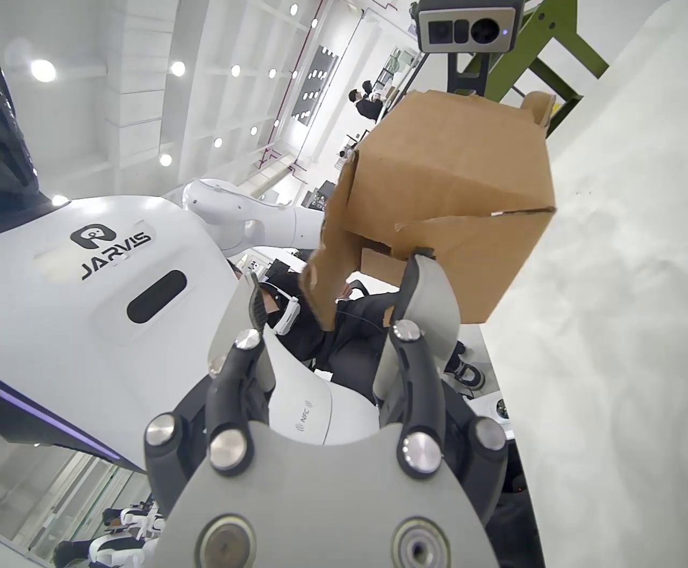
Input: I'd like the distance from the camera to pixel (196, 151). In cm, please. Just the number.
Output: 489.6
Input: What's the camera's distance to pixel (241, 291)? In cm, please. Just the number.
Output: 10.8
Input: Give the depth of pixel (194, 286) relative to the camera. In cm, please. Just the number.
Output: 29.2
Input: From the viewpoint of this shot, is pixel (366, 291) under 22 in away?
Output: No
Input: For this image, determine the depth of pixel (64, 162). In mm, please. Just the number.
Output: 3114
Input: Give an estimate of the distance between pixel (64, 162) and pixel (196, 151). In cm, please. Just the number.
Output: 218.1
